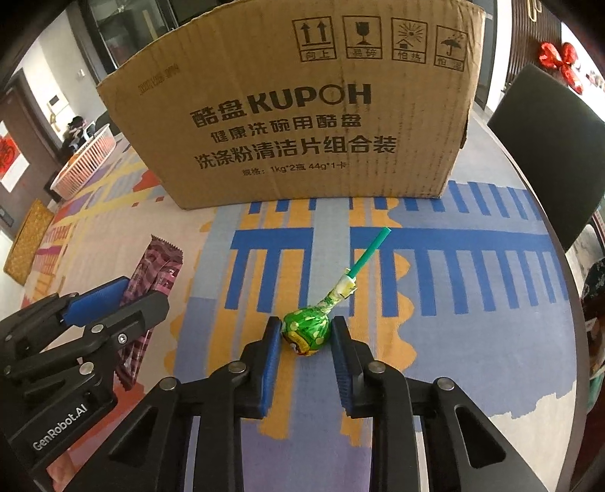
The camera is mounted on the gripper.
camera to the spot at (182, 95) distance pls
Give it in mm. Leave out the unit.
93
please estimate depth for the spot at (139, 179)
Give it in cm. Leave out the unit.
26.8
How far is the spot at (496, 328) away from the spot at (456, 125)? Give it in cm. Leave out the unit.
12.5
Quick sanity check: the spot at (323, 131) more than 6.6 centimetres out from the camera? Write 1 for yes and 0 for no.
1
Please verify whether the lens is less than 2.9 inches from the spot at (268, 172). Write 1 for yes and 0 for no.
0
